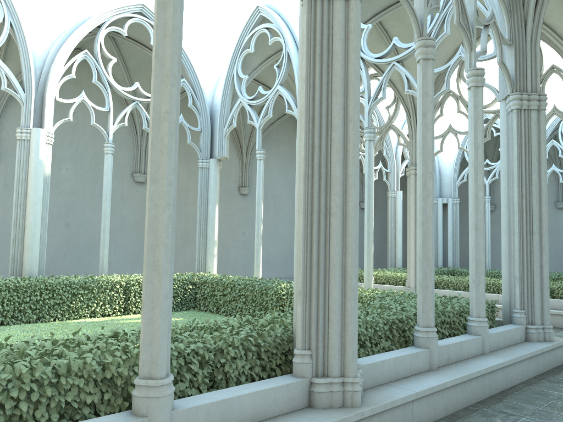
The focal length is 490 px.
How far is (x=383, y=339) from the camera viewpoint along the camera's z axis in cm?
558

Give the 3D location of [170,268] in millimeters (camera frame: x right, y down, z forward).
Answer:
(-721, 376, 3157)

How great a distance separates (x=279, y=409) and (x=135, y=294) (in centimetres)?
796

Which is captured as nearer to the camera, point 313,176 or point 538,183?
point 313,176

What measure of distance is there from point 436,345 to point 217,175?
30.4 ft

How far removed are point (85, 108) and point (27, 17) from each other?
14.4ft

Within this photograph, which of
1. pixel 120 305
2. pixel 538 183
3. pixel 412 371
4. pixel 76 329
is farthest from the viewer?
pixel 120 305

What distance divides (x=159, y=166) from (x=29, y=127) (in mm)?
8736

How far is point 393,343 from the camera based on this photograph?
18.3 ft

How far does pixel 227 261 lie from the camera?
19216 mm

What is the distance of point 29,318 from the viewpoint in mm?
9342

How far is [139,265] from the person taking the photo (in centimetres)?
1664

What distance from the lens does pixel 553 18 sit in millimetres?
10871

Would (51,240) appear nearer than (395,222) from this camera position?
Yes

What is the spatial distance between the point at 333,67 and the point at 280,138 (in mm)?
17422

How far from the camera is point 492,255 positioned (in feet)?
81.9

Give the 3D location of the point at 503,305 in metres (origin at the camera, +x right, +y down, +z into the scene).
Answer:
(3.45, 1.46, 7.55)

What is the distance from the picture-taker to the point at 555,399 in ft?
18.0

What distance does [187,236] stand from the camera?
18.0m

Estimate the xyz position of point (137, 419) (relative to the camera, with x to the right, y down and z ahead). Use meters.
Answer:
(-0.87, 1.26, 2.94)

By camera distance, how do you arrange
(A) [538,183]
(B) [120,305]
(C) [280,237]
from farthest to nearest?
(C) [280,237] → (B) [120,305] → (A) [538,183]

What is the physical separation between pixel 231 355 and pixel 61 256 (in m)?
12.5

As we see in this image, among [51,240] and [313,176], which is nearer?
[313,176]
